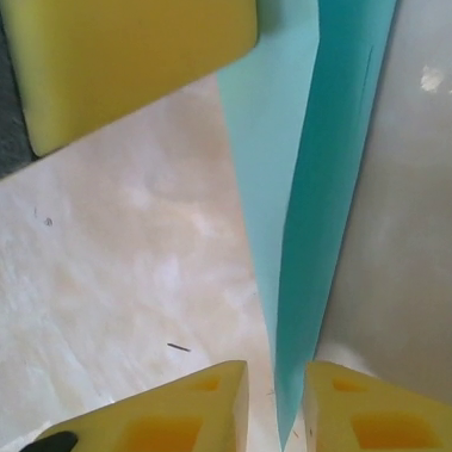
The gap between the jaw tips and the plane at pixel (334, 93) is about 5.7 centimetres.
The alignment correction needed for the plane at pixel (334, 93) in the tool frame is 1.0 centimetres to the right and 5.3 centimetres up.
